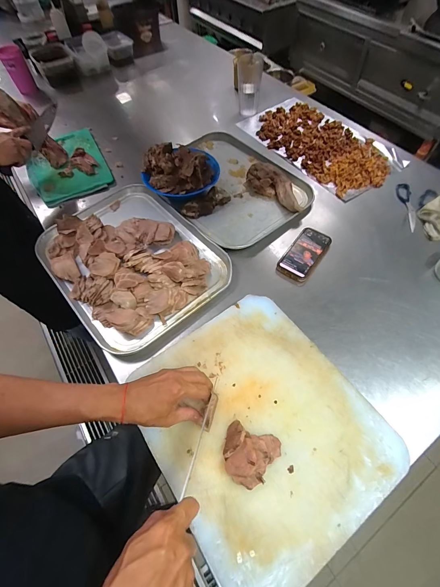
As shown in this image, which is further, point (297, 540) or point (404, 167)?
point (404, 167)

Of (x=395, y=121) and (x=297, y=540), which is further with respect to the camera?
(x=395, y=121)

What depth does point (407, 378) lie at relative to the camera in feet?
1.845

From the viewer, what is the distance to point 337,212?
810mm

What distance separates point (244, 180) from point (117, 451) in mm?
815

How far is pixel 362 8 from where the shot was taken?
1.945m

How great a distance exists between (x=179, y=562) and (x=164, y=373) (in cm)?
21.0

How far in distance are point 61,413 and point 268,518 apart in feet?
1.091

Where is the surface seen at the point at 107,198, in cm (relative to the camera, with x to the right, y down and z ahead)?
(-33.9, -28.8, 84.5)

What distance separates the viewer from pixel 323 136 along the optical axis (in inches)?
39.16

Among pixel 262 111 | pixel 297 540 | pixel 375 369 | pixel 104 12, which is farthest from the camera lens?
pixel 104 12

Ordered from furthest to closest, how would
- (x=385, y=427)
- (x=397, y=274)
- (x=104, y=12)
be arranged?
1. (x=104, y=12)
2. (x=397, y=274)
3. (x=385, y=427)

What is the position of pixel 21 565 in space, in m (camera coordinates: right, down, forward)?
(-0.185, 0.255, 0.262)

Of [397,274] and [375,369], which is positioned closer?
[375,369]

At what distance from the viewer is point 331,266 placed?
0.707 m

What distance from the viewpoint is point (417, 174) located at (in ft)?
2.859

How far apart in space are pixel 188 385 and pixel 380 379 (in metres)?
0.394

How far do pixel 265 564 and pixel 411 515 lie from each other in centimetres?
118.1

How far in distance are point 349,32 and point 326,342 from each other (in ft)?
8.563

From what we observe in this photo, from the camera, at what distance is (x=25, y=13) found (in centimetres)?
185.7

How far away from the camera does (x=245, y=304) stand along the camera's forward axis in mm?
590

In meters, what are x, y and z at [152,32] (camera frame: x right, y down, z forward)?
(-0.331, -1.281, 1.374)

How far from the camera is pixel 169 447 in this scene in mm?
458
